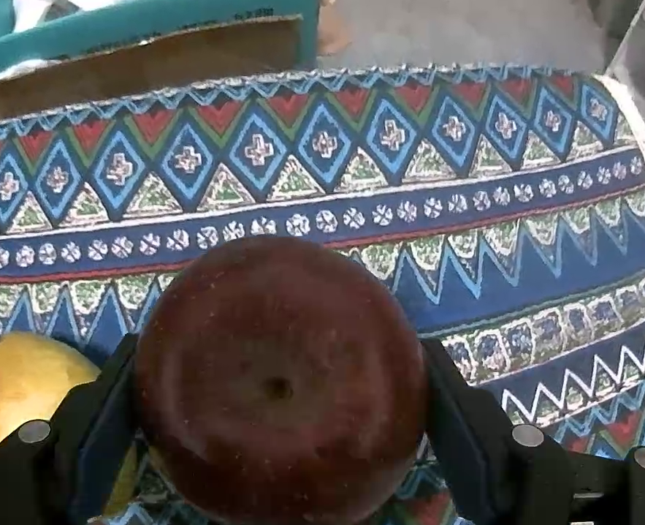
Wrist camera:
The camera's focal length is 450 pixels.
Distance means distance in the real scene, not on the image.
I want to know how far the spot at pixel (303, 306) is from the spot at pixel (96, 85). 40.3 cm
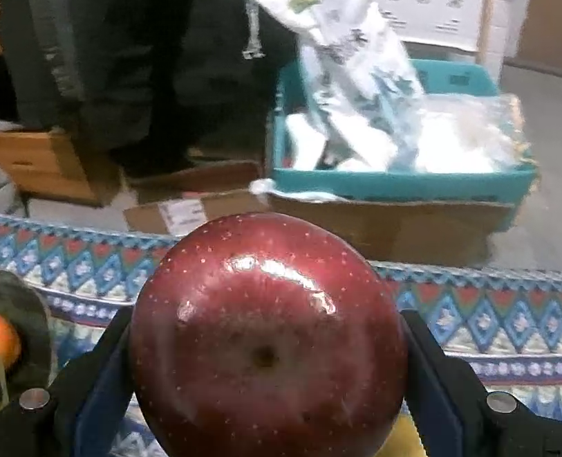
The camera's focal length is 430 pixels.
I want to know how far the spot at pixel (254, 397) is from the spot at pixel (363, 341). 2.5 cm
